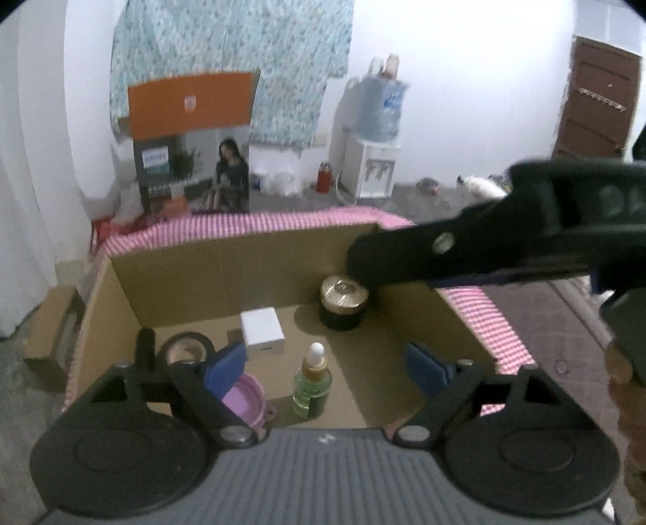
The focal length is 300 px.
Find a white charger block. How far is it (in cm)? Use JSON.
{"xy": [263, 334], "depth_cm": 31.0}
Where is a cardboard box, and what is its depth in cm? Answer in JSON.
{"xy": [198, 286], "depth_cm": 31.9}
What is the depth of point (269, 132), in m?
1.628
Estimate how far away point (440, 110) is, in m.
1.778
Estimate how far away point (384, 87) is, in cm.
141.3
